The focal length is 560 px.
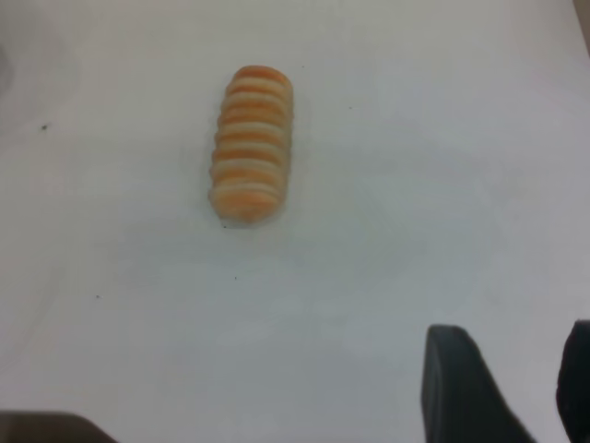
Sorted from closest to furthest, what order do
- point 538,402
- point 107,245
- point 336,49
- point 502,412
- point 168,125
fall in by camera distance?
point 502,412 < point 538,402 < point 107,245 < point 168,125 < point 336,49

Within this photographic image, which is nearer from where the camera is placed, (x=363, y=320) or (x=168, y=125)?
(x=363, y=320)

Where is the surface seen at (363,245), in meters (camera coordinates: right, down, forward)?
(0.060, 0.016, 0.458)

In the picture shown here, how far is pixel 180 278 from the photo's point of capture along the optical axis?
17.43 inches

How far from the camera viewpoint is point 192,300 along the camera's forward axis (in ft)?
1.43

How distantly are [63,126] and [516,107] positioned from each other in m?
0.41

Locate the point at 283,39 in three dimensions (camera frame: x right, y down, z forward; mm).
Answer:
(-7, -184, 554)

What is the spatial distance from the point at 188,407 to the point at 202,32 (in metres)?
0.35

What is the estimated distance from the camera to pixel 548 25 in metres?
0.57

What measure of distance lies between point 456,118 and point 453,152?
0.124 feet

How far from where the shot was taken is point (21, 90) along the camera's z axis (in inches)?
20.43

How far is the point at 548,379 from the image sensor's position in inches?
16.34

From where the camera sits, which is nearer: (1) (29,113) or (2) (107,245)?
(2) (107,245)

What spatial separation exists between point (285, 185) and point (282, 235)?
0.04 m

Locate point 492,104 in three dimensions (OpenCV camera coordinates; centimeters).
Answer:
(18.7, -11.2, 52.3)

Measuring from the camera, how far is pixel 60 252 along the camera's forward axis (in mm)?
450

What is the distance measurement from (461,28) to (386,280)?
0.932 ft

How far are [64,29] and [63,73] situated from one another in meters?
0.06

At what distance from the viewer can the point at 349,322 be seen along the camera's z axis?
430mm

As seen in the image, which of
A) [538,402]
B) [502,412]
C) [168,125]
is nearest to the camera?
[502,412]

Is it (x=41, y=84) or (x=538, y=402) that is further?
(x=41, y=84)

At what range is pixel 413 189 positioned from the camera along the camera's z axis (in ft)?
1.58

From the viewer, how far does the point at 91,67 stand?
1.748 feet
